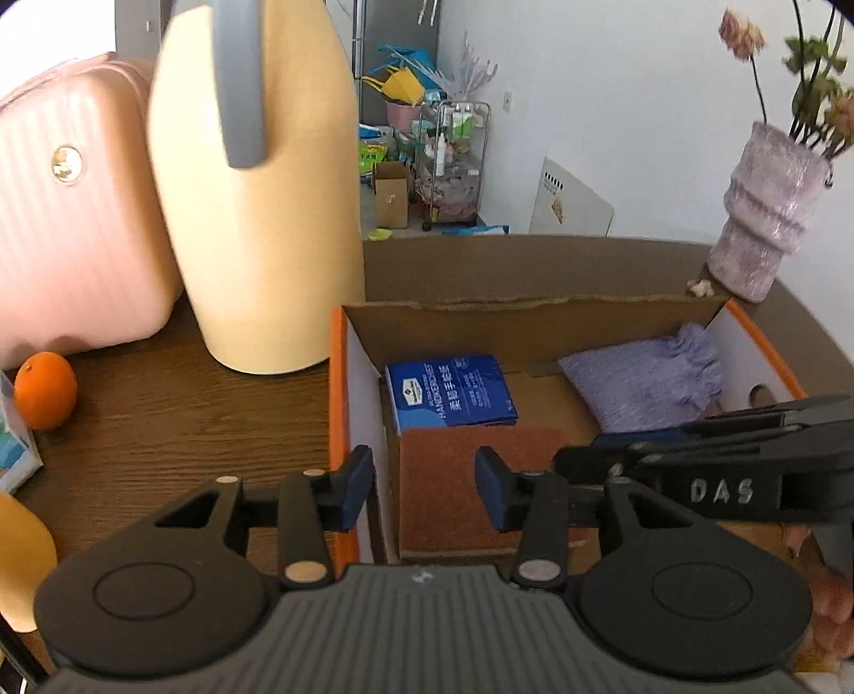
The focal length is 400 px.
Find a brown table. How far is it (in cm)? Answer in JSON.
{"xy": [160, 416], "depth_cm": 24.6}
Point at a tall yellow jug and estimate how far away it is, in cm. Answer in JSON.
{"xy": [256, 213], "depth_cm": 20.1}
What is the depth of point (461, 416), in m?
0.234
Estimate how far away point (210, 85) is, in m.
0.140
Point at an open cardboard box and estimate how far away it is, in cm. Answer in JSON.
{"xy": [534, 320], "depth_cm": 26.5}
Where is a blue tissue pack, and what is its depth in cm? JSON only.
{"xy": [451, 389], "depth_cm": 24.8}
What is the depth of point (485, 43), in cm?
149.6
